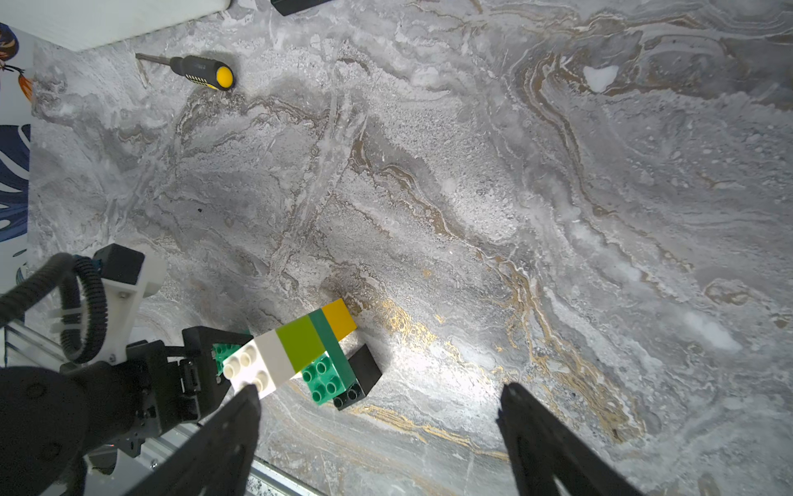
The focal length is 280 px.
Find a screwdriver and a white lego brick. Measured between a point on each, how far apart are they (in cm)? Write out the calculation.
Screwdriver: pixel (210, 73), depth ≈ 29.2 cm
White lego brick: pixel (260, 366), depth ≈ 17.0 cm
Offset across the image ≈ 26.0 cm
Depth offset = 29.2 - 17.0 = 12.2 cm
Distance = sqrt(offset across the image^2 + depth offset^2) = sqrt(26.0^2 + 12.2^2) = 28.7 cm
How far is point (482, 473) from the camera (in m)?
0.24
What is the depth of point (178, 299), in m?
0.36
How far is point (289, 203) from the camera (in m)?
0.30
